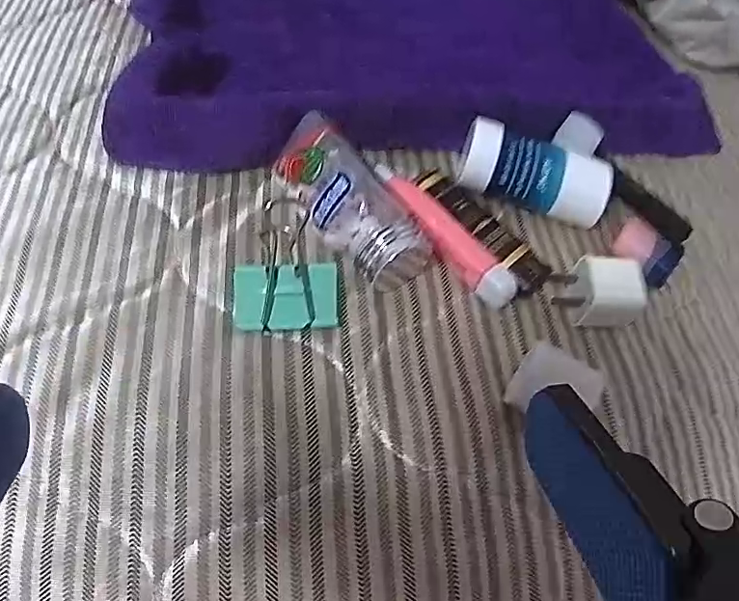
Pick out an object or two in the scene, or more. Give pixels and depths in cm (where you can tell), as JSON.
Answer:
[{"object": "pink tube", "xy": [457, 239], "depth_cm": 26.2}, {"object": "clear bottle", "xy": [356, 205]}, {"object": "white charger cube", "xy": [607, 290], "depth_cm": 24.8}, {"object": "green binder clip", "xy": [286, 295], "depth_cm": 23.9}, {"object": "purple towel", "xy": [385, 32], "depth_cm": 35.2}, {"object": "white tape roll", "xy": [556, 375]}]

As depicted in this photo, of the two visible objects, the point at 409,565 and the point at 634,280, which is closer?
the point at 409,565

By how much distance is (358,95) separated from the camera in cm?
26.8

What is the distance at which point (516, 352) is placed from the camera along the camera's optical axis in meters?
0.253

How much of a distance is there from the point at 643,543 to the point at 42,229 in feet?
0.861

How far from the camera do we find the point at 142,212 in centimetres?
25.8

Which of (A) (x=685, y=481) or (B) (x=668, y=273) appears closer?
(A) (x=685, y=481)

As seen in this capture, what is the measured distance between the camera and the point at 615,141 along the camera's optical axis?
326 mm

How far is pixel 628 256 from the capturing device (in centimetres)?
28.0

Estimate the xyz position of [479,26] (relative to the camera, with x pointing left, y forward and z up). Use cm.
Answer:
(-8.2, 37.6, 18.6)

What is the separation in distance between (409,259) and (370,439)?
74 mm

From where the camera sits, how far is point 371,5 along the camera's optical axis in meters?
0.368

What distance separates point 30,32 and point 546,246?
13.50 inches

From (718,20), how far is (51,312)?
19.63 inches

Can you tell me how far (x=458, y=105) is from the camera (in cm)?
28.0

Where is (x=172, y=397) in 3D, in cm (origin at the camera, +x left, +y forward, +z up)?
(7.4, 21.6, -3.9)

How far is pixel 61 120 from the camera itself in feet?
0.919

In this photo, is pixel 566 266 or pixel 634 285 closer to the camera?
pixel 634 285
